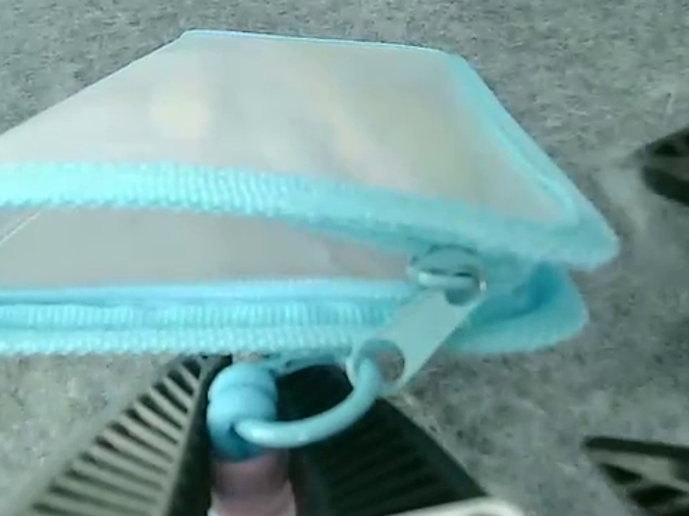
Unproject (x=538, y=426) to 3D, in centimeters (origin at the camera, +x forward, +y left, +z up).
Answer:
(19.6, -5.8, -5.1)

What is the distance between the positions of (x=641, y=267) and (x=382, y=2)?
154 mm

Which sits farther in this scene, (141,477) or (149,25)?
(149,25)

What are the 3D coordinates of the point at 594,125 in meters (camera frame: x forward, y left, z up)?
(0.235, -0.090, 0.048)

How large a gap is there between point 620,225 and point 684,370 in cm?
5.0

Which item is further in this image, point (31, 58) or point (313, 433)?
point (31, 58)

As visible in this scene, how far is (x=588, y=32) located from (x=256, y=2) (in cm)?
14.5

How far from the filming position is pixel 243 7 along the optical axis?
0.290m

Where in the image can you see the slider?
(451, 275)

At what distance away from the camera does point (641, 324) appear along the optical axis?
0.205 m

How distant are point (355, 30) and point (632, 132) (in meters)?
0.118

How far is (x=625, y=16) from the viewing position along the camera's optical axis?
0.835 feet

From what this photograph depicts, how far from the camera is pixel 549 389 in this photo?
0.200 metres

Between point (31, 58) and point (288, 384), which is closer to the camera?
point (288, 384)

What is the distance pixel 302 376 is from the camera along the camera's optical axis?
0.390ft

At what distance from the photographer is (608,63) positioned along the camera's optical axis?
246 mm

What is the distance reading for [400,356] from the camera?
0.349ft

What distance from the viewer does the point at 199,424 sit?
4.18 inches

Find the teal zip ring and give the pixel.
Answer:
(271, 418)
